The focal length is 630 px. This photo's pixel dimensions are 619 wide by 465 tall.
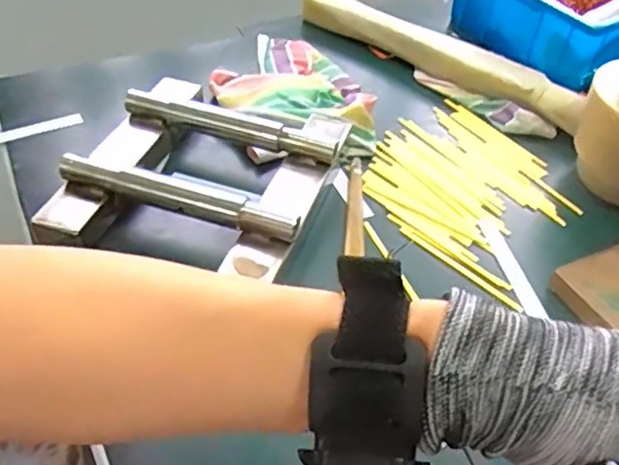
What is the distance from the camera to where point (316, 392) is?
19.9 cm

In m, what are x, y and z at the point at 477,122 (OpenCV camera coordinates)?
(0.159, -0.105, 0.595)

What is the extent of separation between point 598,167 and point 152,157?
0.374 meters

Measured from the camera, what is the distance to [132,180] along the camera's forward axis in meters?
0.444

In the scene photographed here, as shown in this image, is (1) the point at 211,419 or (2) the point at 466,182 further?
(2) the point at 466,182

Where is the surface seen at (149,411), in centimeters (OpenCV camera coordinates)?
(-5.4, 6.1, 21.6)

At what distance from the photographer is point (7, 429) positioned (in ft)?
0.717

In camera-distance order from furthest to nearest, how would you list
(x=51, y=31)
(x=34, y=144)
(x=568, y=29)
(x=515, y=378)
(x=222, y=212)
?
1. (x=51, y=31)
2. (x=568, y=29)
3. (x=34, y=144)
4. (x=222, y=212)
5. (x=515, y=378)

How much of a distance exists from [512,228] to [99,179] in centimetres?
31.6

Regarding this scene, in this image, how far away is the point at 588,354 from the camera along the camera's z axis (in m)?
0.187

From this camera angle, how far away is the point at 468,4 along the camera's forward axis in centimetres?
70.2

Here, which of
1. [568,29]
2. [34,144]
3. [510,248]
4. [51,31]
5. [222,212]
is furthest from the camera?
[51,31]

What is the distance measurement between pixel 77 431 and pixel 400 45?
0.540 metres

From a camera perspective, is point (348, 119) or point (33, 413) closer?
point (33, 413)

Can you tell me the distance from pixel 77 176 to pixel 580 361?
373 mm

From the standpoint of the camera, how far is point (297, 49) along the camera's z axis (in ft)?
2.143

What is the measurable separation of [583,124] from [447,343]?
0.407 metres

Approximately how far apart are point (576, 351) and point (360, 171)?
362mm

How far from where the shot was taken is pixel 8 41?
1325 millimetres

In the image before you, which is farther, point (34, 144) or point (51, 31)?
point (51, 31)

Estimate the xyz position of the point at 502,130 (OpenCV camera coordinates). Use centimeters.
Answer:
(18.4, -9.7, 59.8)

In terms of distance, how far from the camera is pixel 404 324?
0.200 meters

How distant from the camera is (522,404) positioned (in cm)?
18.8
